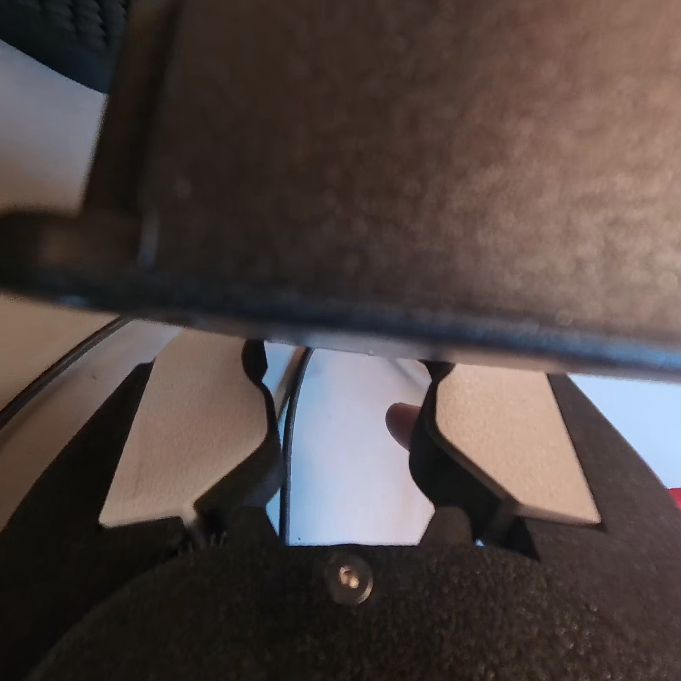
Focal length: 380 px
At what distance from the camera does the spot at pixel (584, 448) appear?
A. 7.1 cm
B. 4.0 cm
A. 7.1 cm
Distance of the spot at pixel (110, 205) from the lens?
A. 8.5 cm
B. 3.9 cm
B. 3.9 cm
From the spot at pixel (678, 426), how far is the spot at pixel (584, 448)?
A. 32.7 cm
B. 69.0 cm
A. 32.7 cm
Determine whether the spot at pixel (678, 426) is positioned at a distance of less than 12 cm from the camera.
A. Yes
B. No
B. No
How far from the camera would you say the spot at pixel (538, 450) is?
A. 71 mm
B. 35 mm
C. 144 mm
A. 71 mm
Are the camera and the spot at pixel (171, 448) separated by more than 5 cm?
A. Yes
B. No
A. Yes
